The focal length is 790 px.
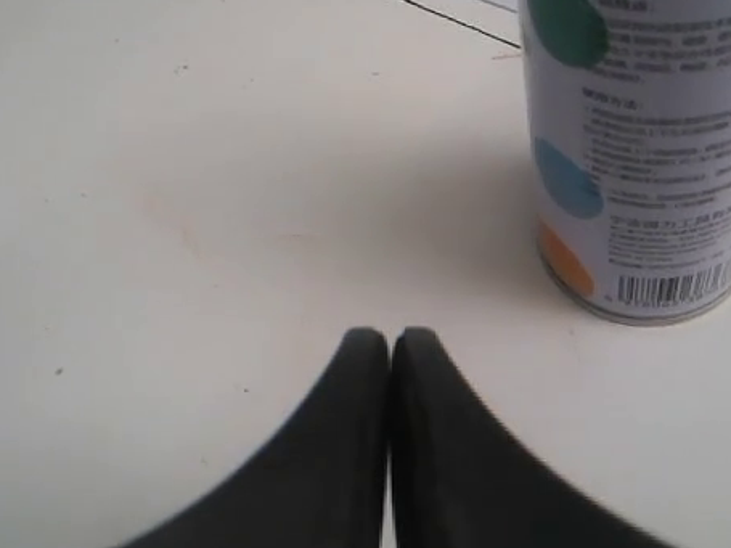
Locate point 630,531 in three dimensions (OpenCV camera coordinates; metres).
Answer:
(0.022, 0.021, 0.067)

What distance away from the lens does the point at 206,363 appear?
24.5 cm

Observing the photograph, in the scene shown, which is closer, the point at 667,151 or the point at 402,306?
the point at 667,151

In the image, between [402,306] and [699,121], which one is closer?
[699,121]

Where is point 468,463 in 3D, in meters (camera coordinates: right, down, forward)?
(0.010, 0.018, 0.079)

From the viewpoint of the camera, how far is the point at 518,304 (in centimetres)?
23.6

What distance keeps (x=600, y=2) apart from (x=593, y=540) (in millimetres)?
98

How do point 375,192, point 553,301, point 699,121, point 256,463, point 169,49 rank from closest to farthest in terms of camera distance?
point 256,463
point 699,121
point 553,301
point 375,192
point 169,49

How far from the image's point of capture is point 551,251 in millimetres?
224

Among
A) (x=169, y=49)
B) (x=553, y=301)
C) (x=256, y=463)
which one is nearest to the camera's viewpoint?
(x=256, y=463)

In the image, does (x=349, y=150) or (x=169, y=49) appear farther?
(x=169, y=49)

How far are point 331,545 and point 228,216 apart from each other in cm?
21.9

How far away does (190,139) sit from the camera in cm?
29.6

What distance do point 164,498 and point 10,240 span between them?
11.8 centimetres

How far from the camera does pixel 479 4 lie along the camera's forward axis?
30.5 centimetres

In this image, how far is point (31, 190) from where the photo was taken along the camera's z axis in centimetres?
29.7

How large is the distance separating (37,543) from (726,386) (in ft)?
0.624

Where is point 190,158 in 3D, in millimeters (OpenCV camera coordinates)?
(-65, -43, 290)

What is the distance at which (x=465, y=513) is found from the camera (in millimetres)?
69

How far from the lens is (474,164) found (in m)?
0.265

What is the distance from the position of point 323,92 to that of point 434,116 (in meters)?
0.046

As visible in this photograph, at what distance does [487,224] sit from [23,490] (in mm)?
158

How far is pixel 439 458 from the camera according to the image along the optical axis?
8.1 cm
